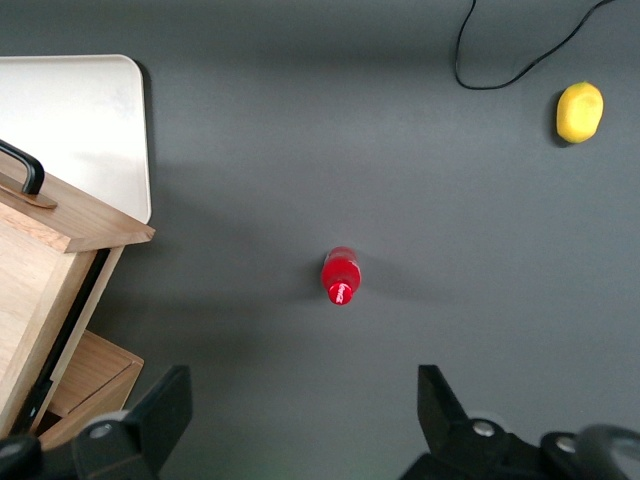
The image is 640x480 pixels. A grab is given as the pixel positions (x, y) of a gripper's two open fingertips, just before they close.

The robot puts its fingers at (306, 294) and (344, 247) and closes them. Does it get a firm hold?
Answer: No

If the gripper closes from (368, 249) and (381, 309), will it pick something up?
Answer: No

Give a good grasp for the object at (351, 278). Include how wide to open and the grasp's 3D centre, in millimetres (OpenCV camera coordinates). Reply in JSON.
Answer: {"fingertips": [[319, 283], [361, 282]], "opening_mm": 50, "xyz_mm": [19, 50, 455]}

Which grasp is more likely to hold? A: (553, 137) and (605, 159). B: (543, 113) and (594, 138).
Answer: B

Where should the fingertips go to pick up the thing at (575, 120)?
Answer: [[541, 116], [603, 115]]

